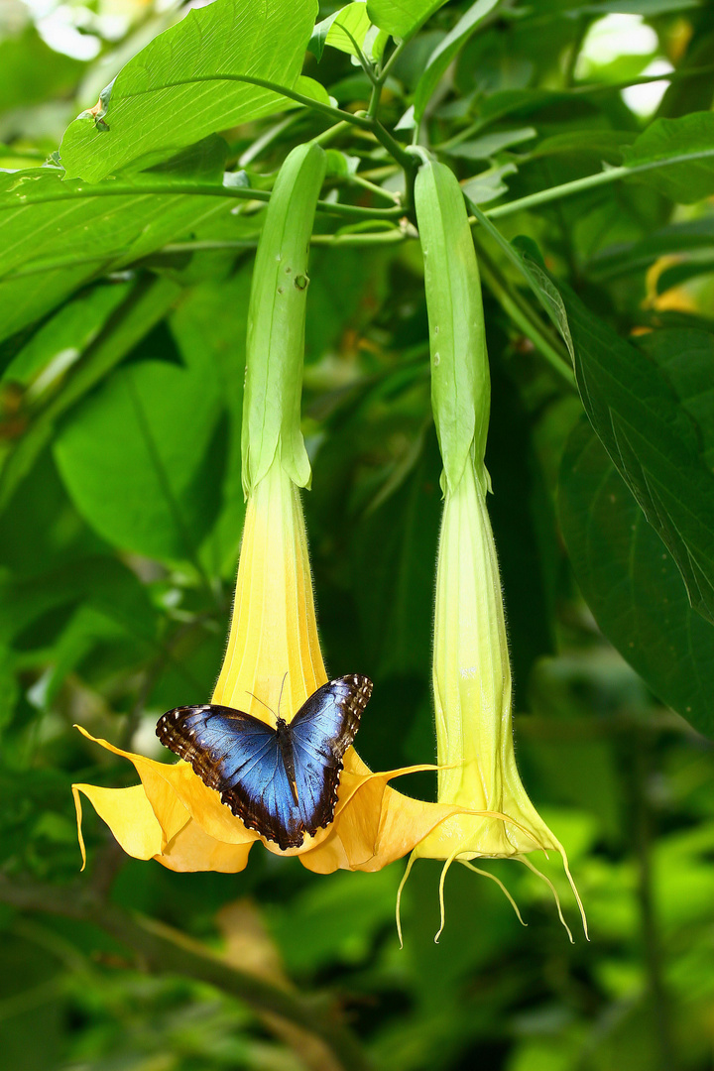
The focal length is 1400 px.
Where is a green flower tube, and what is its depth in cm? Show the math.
Position in the image: (467, 569)
Edges: (440, 168), (515, 906)
Span in pixels = √((515 − 440)² + (906 − 168)²) = 742 px
Actual span ≈ 25.5 cm
Depth = focal length × actual span ÷ span in pixels = 1400 × 25.5 ÷ 742 = 48.1 cm
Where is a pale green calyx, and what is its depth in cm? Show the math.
Position in the image: (281, 322)
Edges: (248, 493), (299, 146)
Span in pixels = √((299 − 248)² + (493 − 146)²) = 351 px
Actual span ≈ 12.6 cm
Depth = focal length × actual span ÷ span in pixels = 1400 × 12.6 ÷ 351 = 50.3 cm
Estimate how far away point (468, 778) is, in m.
0.46
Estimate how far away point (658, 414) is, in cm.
54.2
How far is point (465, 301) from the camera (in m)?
0.49
